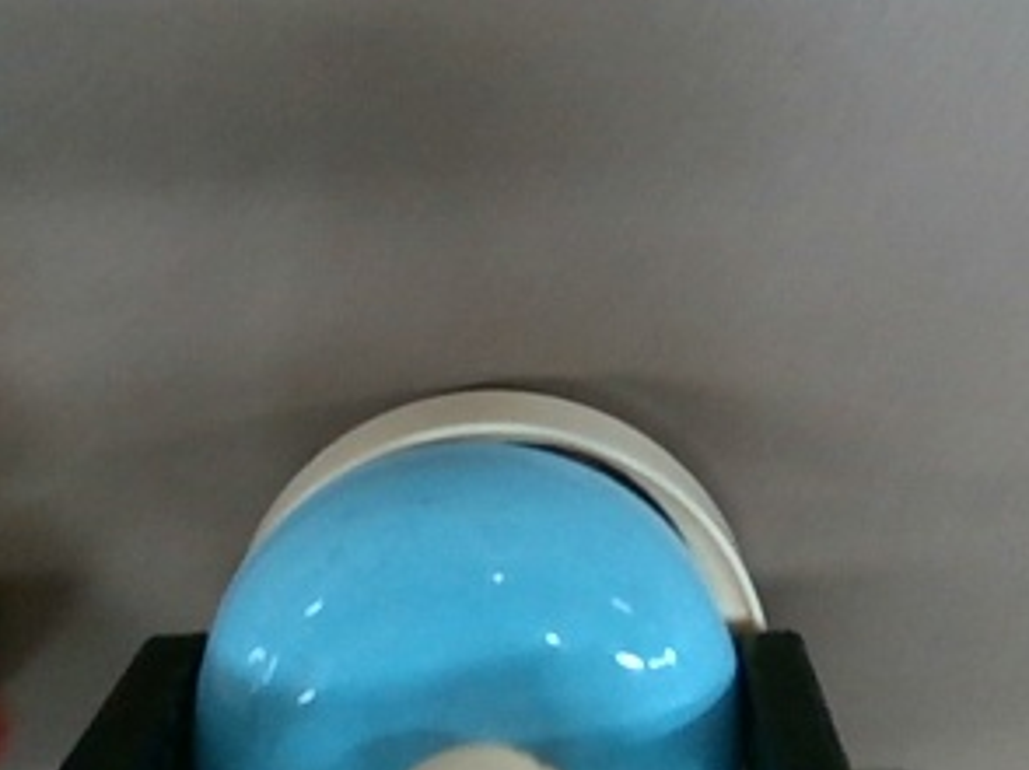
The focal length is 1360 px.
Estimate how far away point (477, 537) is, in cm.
12.8
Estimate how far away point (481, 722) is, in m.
0.122
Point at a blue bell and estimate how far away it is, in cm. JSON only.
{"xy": [467, 757], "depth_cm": 12.0}
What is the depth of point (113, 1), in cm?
15.5
